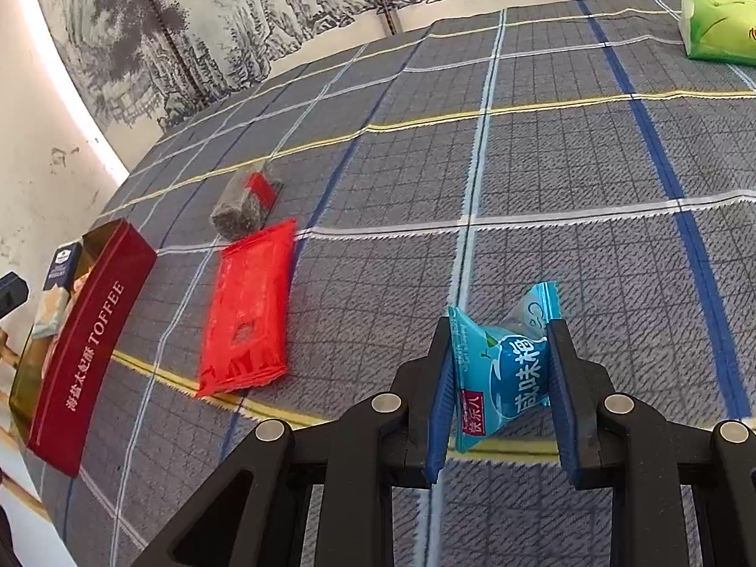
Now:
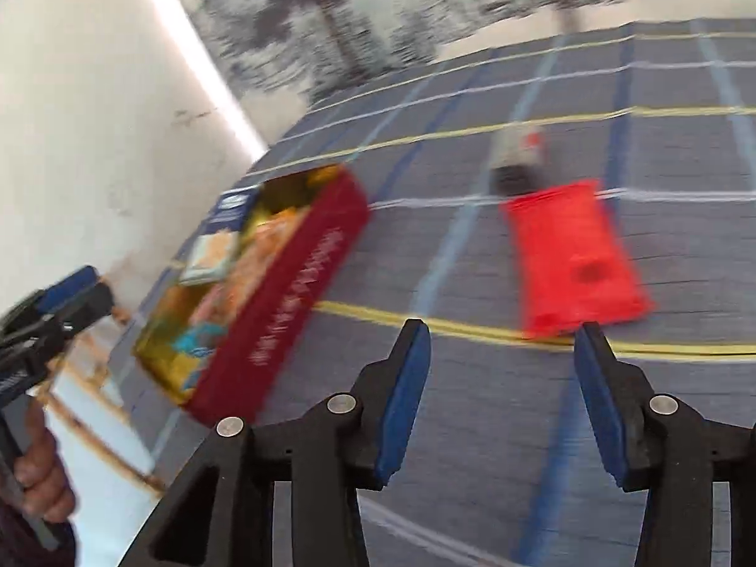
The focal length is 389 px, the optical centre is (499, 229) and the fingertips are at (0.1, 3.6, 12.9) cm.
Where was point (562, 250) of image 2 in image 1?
[237, 305]
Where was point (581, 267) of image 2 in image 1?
[242, 324]
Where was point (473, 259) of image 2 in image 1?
[194, 310]
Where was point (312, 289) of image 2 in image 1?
[102, 340]
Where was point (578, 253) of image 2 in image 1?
[243, 309]
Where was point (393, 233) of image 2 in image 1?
[162, 281]
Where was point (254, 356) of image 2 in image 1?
[69, 402]
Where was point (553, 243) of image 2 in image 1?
[235, 296]
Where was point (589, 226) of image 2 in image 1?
[263, 278]
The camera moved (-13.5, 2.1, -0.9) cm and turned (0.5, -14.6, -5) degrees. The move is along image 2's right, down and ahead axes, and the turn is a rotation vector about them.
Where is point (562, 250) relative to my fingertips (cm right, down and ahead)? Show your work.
Same point in image 1: (237, 305)
Lens distortion: too large to triangulate
Depth by eye ≈ 21.2 cm
Right of the camera = (x - centre x) · depth / focal length = (562 - 499) · 21.2 / 389 = 3.4 cm
Down from the camera = (y - centre y) · depth / focal length = (250 - 229) · 21.2 / 389 = 1.1 cm
From the fingertips = (right, down, depth) - fingertips = (3.4, 1.1, 21.2) - (0.1, 3.6, 12.9) = (3.3, -2.5, 8.3) cm
Is that point where the fingertips would close? no
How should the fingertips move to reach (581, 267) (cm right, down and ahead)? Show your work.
Same point in image 1: (242, 324)
Lens distortion: too large to triangulate
Depth by eye ≈ 20.0 cm
Right of the camera = (x - centre x) · depth / focal length = (581 - 499) · 20.0 / 389 = 4.2 cm
Down from the camera = (y - centre y) · depth / focal length = (267 - 229) · 20.0 / 389 = 2.0 cm
From the fingertips = (right, down, depth) - fingertips = (4.2, 2.0, 20.0) - (0.1, 3.6, 12.9) = (4.1, -1.6, 7.1) cm
Is that point where the fingertips would close? no
